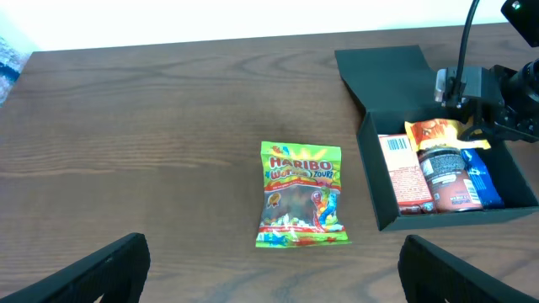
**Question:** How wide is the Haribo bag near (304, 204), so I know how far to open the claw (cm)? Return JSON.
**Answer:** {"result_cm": 12.2}

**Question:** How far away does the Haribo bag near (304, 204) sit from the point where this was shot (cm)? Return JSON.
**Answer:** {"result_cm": 42.6}

